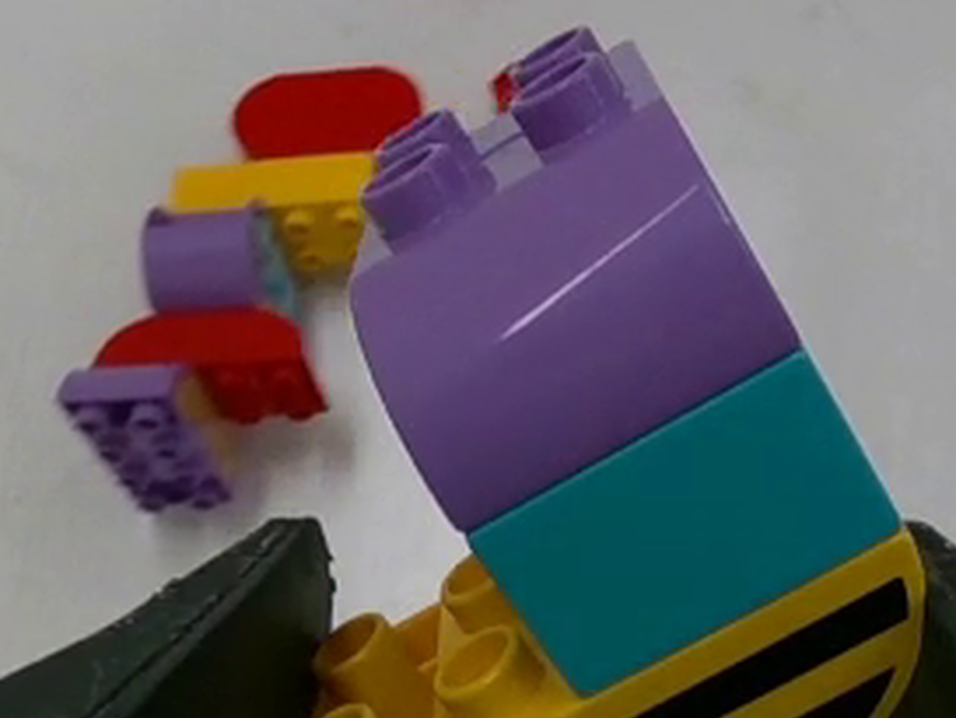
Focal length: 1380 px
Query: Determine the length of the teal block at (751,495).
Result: 1.2 inches.
